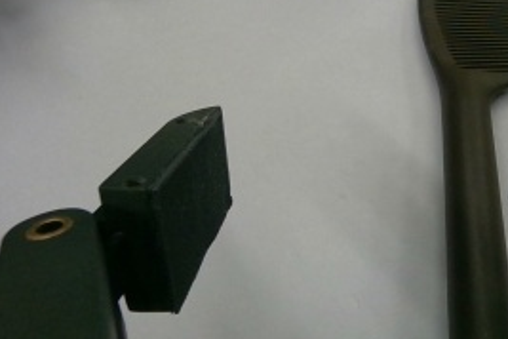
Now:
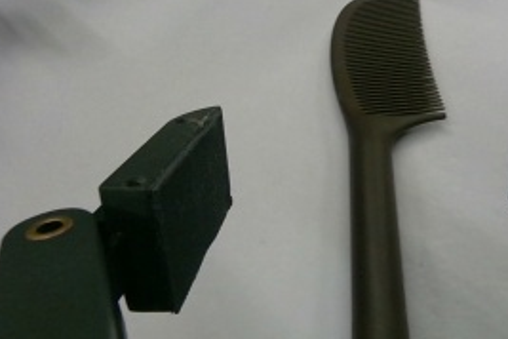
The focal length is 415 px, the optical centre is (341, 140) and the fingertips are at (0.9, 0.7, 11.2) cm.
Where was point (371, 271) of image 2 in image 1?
[472, 237]
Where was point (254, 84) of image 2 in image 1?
[331, 31]
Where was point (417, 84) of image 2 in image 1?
out of view
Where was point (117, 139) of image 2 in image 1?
[186, 80]
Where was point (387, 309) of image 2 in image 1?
[491, 279]
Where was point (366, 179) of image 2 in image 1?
[464, 138]
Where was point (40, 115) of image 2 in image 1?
[108, 51]
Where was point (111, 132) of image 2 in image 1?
[180, 72]
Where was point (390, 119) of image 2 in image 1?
[489, 75]
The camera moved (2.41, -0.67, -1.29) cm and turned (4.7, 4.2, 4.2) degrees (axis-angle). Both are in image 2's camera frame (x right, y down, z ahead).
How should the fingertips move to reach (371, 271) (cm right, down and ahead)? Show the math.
Same point in image 1: (472, 237)
Lens distortion: small
Corrected for the turn = (472, 237) rotated by (-4.7, -4.2, -4.2) degrees = (450, 262)
Shift in x = 450 - 371 = 79 px
Pixels from centre = 450 - 341 = 109 px
Depth = (focal length * move right - pixels from centre * move ahead) / shift = (415 * 2.41 - 109 * (-1.29)) / 79 = (1000.15 - (-140.61)) / 79 = 1140.76 / 79 = 14.4 cm
Right of the camera = (x - centre x) * depth / focal length = (371 - 341) * 14.4 / 415 = 1.0 cm
Down from the camera = (y - centre y) * depth / focal length = (271 - 140) * 14.4 / 415 = 4.5 cm
Offset = (right, down, depth) - fingertips = (1.0, 4.5, 14.4) - (0.9, 0.7, 11.2) = (0.1, 3.8, 3.2) cm
Between the fingers? no
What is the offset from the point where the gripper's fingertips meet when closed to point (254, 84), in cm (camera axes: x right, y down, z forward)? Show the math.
Same point in image 1: (331, 31)
Lens distortion: small
Corrected for the turn = (331, 31) rotated by (-4.7, -4.2, -4.2) degrees = (294, 68)
Shift in x = 294 - 254 = 40 px
Pixels from centre = 294 - 341 = -47 px
Depth = (focal length * move right - pixels from centre * move ahead) / shift = (415 * 2.41 - (-47) * (-1.29)) / 40 = (1000.15 - 60.63) / 40 = 939.52 / 40 = 23.5 cm
Right of the camera = (x - centre x) * depth / focal length = (254 - 341) * 23.5 / 415 = -4.9 cm
Down from the camera = (y - centre y) * depth / focal length = (84 - 140) * 23.5 / 415 = -3.2 cm
Offset = (right, down, depth) - fingertips = (-4.9, -3.2, 23.5) - (0.9, 0.7, 11.2) = (-5.8, -3.9, 12.3) cm
Between the fingers? no
